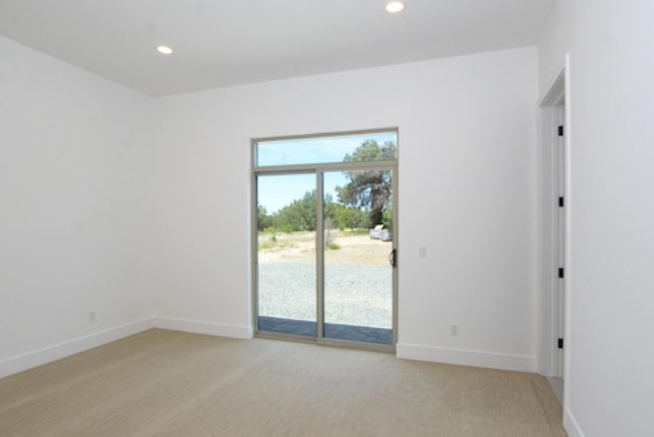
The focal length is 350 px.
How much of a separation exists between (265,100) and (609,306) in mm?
3891

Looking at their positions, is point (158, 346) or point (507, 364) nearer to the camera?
point (507, 364)

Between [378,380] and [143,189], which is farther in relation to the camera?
[143,189]

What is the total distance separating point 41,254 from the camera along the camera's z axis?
12.0ft

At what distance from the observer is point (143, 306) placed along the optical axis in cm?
479

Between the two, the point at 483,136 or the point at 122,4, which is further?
the point at 483,136

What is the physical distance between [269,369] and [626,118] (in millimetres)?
3307

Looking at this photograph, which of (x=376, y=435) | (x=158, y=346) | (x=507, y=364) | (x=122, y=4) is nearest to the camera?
(x=376, y=435)

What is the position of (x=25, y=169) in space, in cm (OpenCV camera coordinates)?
(-296, -48, 354)

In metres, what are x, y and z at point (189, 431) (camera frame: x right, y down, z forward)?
(-0.95, 1.47, 2.44)

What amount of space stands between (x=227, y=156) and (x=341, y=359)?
9.22 feet

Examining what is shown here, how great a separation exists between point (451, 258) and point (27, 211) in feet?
14.0

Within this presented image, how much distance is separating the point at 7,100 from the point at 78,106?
71 centimetres

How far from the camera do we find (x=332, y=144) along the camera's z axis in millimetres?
4229

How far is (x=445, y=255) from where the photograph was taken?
363 cm

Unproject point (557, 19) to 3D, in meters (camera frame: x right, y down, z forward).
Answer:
(1.74, -1.50, 2.66)

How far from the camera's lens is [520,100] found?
343 cm

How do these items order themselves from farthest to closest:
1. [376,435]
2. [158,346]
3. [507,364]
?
[158,346], [507,364], [376,435]

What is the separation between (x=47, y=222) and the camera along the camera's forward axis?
3.71 m

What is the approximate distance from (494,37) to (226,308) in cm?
418

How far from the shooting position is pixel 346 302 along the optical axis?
13.8 feet

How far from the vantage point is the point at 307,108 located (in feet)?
13.8

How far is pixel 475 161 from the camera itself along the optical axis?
3547 mm
